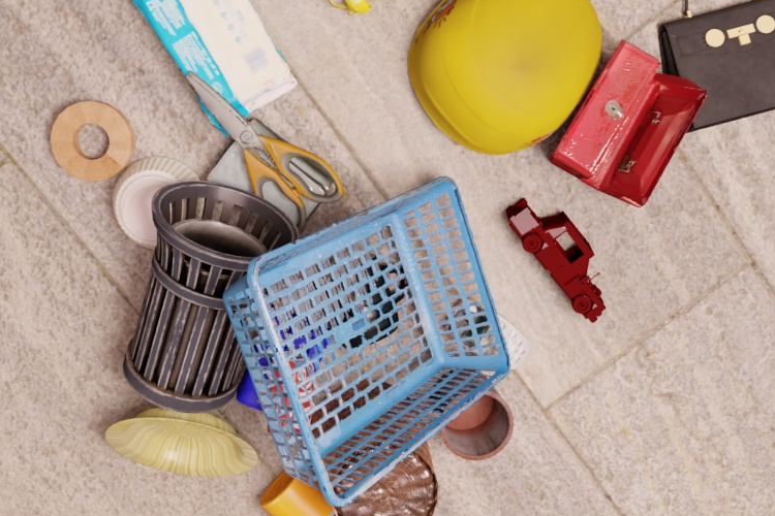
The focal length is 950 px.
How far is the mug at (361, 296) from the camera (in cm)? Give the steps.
Edge pixels: (372, 258), (372, 344)
Actual size across the view ~ 10.6 cm
Size in the image = 344 - 258 = 86 px
Distance = focal length * actual size / size in the image = 950 * 10.6 / 86 = 117.1 cm
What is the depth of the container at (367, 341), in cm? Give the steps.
Edge pixels: (259, 399), (492, 297)
Actual size across the view ~ 27.9 cm
Size in the image = sqrt((492 - 259)**2 + (399 - 297)**2) = 254 px
Distance = focal length * actual size / size in the image = 950 * 27.9 / 254 = 104.4 cm
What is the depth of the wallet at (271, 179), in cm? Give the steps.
Edge pixels: (234, 140), (333, 201)
Actual size across the view ~ 14.0 cm
Size in the image = sqrt((333 - 234)**2 + (201 - 140)**2) = 116 px
Distance = focal length * actual size / size in the image = 950 * 14.0 / 116 = 114.7 cm
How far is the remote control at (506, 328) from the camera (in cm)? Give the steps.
Edge pixels: (459, 303), (519, 367)
Actual size across the view ~ 11.3 cm
Size in the image = sqrt((519 - 459)**2 + (367 - 303)**2) = 88 px
Distance = focal length * actual size / size in the image = 950 * 11.3 / 88 = 122.0 cm
